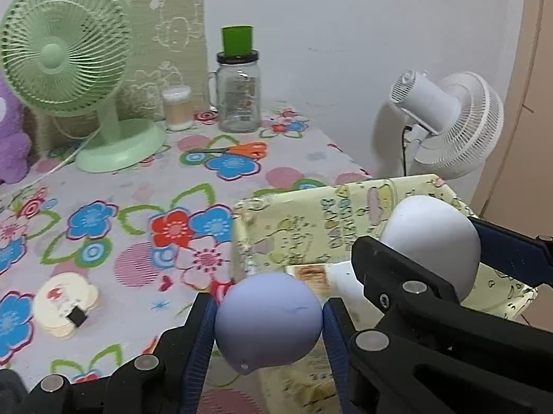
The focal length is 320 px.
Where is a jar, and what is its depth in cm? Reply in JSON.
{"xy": [237, 89], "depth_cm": 50.6}
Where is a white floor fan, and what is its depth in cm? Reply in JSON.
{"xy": [446, 121], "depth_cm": 63.6}
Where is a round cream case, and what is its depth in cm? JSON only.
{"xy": [64, 307], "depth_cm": 26.8}
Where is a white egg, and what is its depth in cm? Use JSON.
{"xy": [431, 244], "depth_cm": 12.0}
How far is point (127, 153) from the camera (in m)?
0.48
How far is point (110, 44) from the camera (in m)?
0.33
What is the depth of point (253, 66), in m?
0.49
